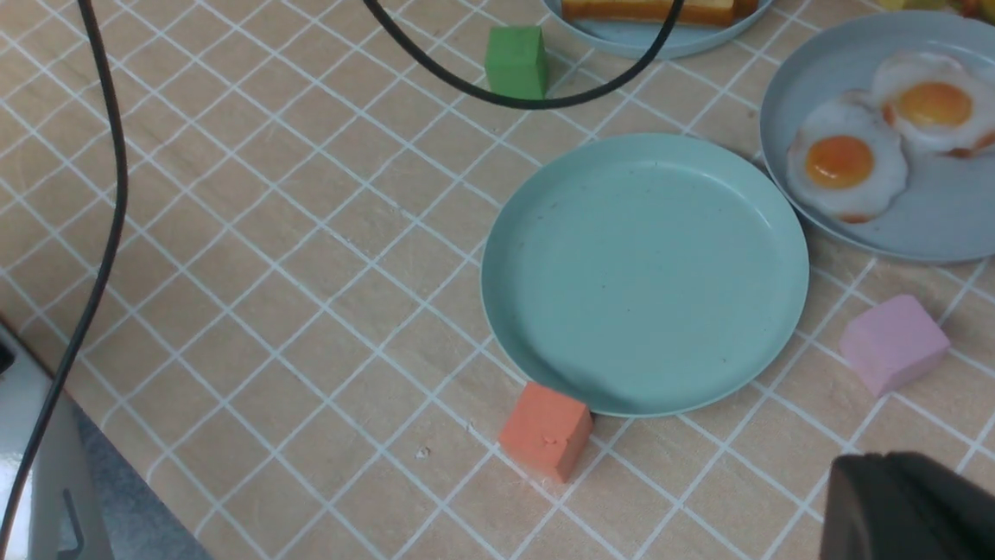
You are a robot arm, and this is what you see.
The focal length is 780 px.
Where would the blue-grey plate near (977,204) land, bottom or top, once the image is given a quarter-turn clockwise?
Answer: Bottom
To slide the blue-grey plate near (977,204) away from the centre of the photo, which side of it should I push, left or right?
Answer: Left
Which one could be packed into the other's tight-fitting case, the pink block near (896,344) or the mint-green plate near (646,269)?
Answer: The pink block
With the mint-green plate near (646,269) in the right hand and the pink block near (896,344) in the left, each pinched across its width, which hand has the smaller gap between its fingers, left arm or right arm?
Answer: Left arm
